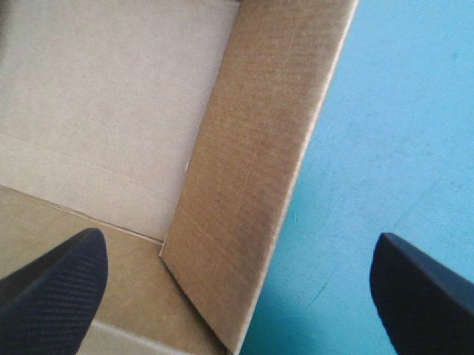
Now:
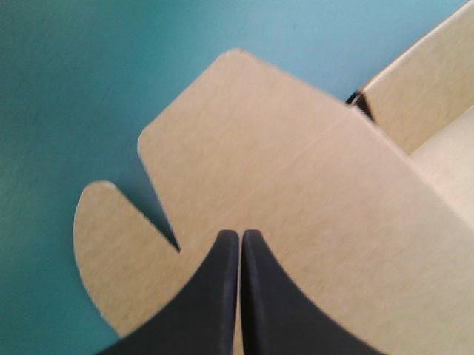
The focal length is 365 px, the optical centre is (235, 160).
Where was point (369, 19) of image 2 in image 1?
out of view
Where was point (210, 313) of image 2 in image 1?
on the gripper
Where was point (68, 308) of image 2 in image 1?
out of view
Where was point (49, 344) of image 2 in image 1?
out of view
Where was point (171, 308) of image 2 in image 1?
on the gripper
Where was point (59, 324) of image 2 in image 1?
out of view
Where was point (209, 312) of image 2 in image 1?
on the gripper
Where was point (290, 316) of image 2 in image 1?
on the gripper
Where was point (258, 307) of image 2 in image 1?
on the gripper
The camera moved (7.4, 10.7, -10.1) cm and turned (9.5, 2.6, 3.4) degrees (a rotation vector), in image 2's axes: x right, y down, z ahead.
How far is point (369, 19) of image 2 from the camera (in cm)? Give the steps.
Same point in image 1: out of view, so can't triangulate
Depth by eye: about 37.7 cm
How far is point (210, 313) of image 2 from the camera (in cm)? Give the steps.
Same point in image 1: it moves with the camera, so can't triangulate
Depth by eye: about 7.3 cm
